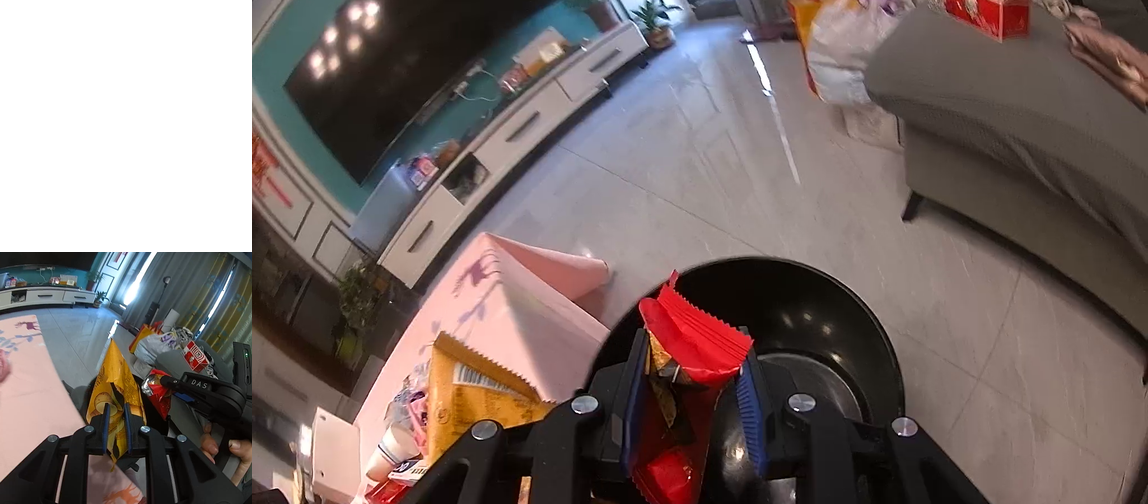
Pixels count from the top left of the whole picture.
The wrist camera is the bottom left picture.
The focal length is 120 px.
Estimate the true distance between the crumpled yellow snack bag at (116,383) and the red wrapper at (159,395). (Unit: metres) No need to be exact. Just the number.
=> 0.10
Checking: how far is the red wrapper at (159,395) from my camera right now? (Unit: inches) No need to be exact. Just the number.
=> 7
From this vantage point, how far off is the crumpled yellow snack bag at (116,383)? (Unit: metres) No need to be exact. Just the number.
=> 0.10
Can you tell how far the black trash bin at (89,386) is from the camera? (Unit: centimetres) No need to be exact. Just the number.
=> 24
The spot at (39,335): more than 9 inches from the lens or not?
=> Yes
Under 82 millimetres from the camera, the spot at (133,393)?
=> No
